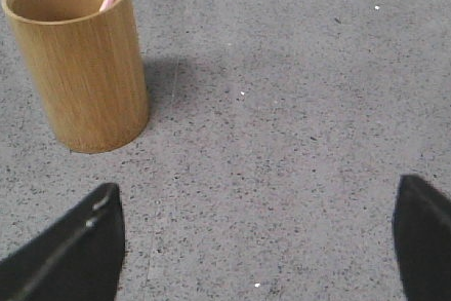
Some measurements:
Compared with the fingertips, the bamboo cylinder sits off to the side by 12 centimetres to the left.
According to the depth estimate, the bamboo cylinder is 33 centimetres from the camera.
